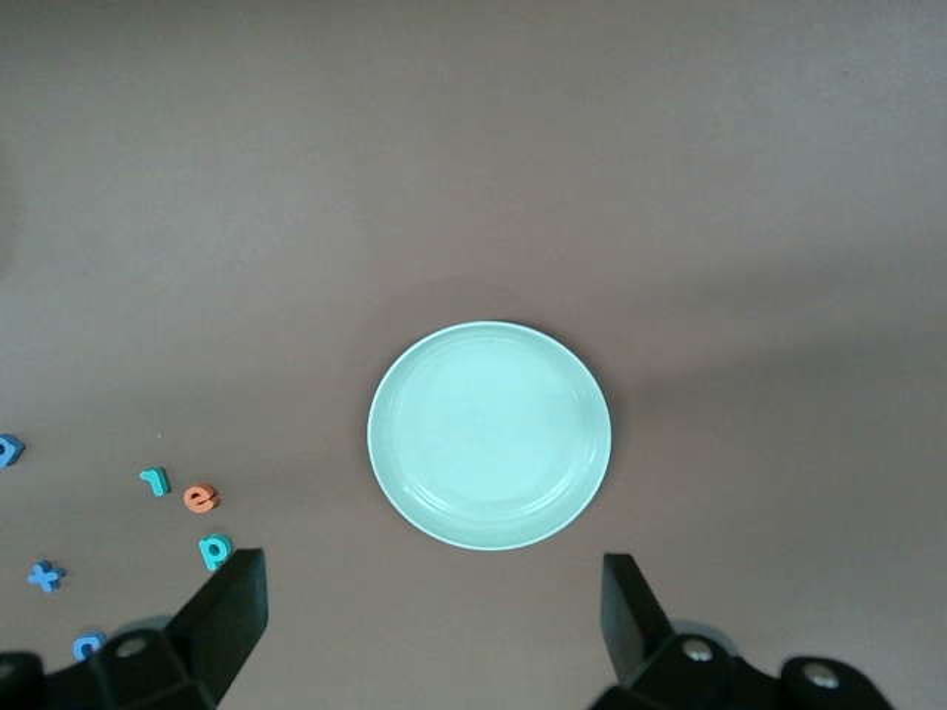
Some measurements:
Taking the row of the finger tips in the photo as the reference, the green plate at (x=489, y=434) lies above it.
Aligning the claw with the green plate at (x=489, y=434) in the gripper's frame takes 24 millimeters right and 42 millimeters down.
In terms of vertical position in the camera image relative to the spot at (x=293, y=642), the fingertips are further up.
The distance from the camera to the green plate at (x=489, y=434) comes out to 486 millimeters.
